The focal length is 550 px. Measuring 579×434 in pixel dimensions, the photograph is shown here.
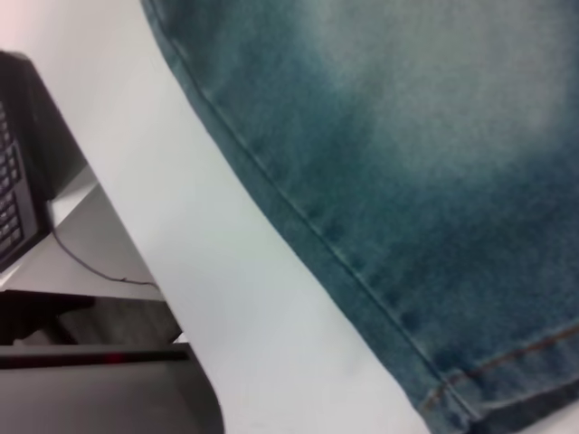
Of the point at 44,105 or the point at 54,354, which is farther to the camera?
the point at 44,105

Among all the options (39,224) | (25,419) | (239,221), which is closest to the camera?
(239,221)

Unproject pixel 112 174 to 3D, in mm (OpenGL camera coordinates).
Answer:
(-133, 32, -400)

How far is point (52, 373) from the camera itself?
62.0cm

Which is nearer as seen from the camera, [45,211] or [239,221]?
[239,221]

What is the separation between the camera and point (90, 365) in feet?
2.23

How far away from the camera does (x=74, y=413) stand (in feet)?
1.92

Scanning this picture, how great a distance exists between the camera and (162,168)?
0.37m

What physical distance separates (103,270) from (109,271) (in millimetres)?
14

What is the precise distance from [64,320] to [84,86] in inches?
72.90

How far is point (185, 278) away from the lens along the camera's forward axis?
1.129 feet

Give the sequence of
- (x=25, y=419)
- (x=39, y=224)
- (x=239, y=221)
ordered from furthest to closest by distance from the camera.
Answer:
(x=39, y=224) > (x=25, y=419) > (x=239, y=221)

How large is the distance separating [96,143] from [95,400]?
13.51 inches

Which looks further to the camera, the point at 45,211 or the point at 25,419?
the point at 45,211

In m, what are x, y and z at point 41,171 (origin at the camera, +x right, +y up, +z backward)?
(-0.413, 0.077, -0.897)

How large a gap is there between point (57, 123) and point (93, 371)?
0.45 meters

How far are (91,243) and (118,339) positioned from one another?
1089mm

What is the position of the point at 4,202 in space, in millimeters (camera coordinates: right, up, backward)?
(-472, 27, -899)

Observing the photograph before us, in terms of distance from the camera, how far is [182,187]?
35.7 cm

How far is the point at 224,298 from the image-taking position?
326mm

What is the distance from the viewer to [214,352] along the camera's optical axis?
0.33 m

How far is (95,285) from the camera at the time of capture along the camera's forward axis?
1033 mm

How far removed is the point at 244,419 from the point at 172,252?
11.3 cm
